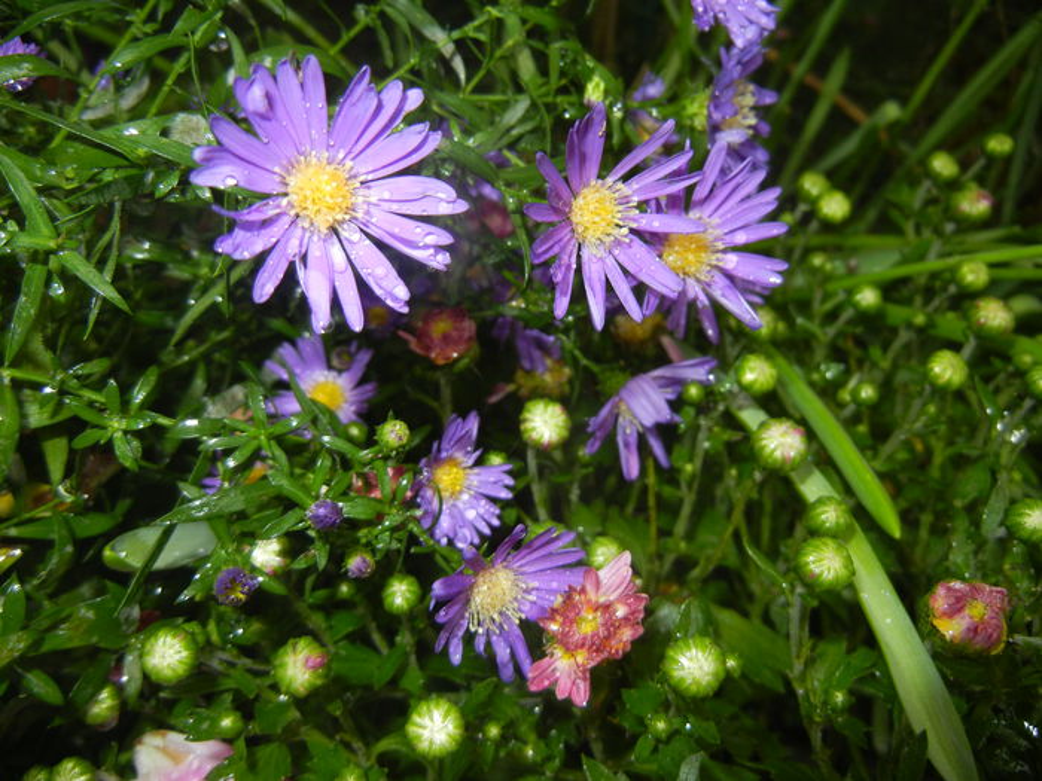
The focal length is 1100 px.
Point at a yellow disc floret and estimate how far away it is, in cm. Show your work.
Pixel: (320, 192)
Endpoints: (296, 159), (343, 220)
Span in pixels = √((343 − 296)² + (220 − 159)²) = 77 px
True span ≈ 1.0 cm
Distance from the camera = focal length × true span ÷ span in pixels = 1100 × 1.0 ÷ 77 = 14.3 cm
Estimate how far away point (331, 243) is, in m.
0.15
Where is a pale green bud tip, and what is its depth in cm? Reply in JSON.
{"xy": [694, 665], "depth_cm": 14.3}
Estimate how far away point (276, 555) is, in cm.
14.7
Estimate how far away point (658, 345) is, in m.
0.19
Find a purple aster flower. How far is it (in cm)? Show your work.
Pixel: (328, 188)
Endpoints: (250, 75), (408, 298)
Span in pixels = √((408 − 250)² + (298 − 75)²) = 273 px
True span ≈ 3.6 cm
Distance from the camera = focal length × true span ÷ span in pixels = 1100 × 3.6 ÷ 273 = 14.5 cm
